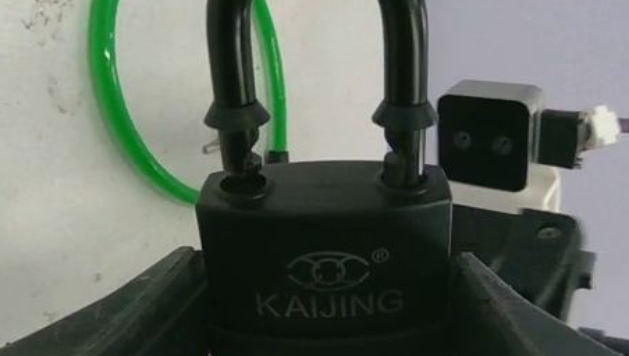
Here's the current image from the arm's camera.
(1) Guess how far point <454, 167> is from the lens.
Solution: Close to 10.5 in.
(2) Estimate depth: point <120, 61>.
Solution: About 14.9 in from the camera.
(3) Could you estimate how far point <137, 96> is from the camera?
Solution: Roughly 15.5 in from the viewpoint.
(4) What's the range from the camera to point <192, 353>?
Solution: That's 5.1 in.
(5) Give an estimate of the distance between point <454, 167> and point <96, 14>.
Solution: About 8.7 in apart.
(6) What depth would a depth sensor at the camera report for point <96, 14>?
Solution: Its depth is about 13.8 in.
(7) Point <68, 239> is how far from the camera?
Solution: About 14.1 in.
